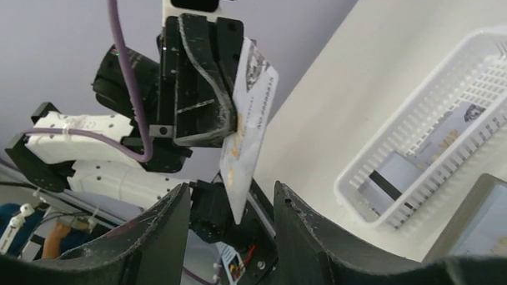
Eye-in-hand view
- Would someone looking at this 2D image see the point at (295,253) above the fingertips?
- nope
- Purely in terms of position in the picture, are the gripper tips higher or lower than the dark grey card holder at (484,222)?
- higher
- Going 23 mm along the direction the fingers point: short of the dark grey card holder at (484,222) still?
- yep
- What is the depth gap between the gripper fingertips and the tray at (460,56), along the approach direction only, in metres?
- 0.264 m
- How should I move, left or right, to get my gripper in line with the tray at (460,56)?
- right
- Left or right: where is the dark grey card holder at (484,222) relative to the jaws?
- right
